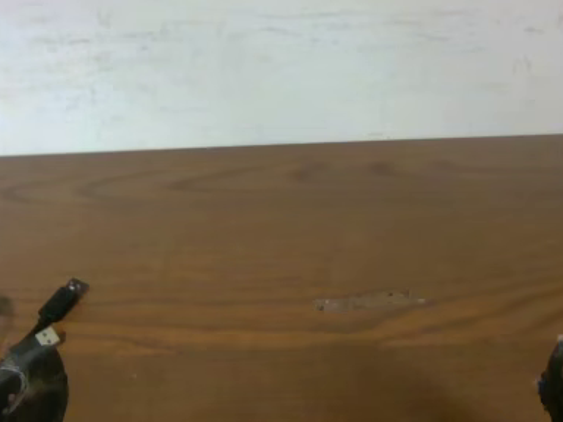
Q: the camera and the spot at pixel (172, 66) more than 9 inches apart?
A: Yes
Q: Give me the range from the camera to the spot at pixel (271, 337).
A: 12.9 inches
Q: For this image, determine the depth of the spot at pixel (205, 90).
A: 22.7 inches
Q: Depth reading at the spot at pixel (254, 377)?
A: 11.8 inches
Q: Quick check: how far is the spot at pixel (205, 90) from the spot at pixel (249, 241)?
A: 9.1 inches
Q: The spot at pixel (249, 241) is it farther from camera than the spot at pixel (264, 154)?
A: No
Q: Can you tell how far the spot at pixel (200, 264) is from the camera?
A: 16.0 inches
